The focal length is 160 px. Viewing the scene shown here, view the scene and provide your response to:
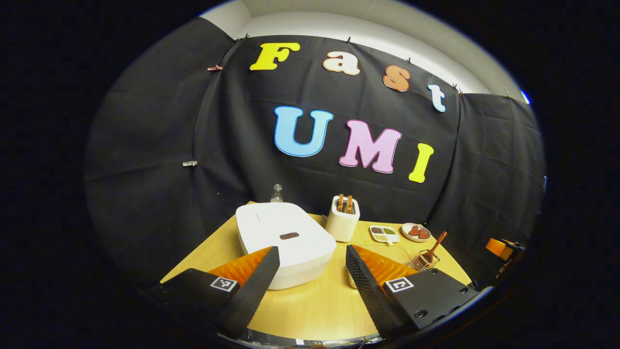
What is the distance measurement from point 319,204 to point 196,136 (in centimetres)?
88.1

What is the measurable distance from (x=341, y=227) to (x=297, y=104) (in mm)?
730

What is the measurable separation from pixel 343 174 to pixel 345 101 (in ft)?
1.554

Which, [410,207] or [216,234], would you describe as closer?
[216,234]

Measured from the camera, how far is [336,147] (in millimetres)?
814

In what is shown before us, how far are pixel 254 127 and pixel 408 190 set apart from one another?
102.6cm

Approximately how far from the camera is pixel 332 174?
2.767 ft

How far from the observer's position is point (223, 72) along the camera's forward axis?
26.03 inches

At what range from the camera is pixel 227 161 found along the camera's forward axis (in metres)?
0.826

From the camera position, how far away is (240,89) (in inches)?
28.15

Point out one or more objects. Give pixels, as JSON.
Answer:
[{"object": "white rice cooker", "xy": [286, 242]}, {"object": "dark cloth wall", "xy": [160, 194]}]

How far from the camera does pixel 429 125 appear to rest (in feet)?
2.569

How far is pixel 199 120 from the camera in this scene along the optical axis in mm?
687

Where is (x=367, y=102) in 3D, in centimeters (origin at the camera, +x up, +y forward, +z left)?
(49.2, 75.2, -32.1)

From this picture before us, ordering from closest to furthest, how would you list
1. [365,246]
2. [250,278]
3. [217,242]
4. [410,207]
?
[250,278] → [217,242] → [365,246] → [410,207]

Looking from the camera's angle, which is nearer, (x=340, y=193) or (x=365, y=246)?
(x=365, y=246)

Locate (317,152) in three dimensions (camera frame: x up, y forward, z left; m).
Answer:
(0.155, 0.819, -0.031)

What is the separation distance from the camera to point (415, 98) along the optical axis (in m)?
0.744
